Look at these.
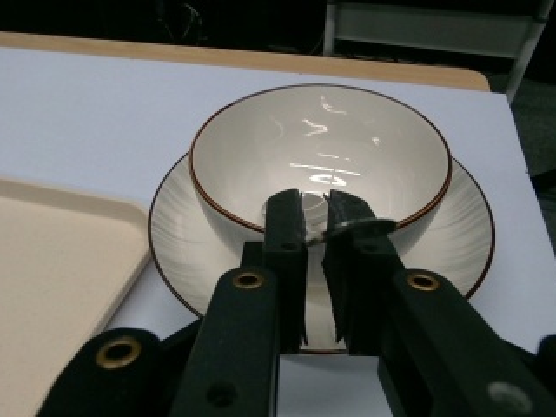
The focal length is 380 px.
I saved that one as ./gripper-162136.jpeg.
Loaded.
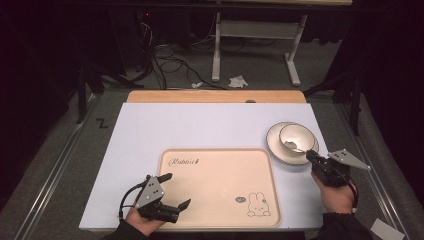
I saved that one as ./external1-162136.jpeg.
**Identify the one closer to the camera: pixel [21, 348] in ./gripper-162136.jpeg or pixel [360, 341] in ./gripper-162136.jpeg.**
pixel [360, 341] in ./gripper-162136.jpeg

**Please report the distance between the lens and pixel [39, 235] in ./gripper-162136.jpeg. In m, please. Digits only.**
0.225

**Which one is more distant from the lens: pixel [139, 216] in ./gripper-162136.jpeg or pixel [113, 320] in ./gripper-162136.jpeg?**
pixel [139, 216] in ./gripper-162136.jpeg

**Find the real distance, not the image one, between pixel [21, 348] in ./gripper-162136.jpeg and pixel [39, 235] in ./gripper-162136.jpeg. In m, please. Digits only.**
0.073

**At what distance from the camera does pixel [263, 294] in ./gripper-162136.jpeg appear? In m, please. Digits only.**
0.068

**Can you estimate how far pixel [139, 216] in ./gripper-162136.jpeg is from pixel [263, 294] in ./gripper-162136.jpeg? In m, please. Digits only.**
0.177

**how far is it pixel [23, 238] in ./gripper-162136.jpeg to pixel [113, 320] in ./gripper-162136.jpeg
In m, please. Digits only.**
0.088

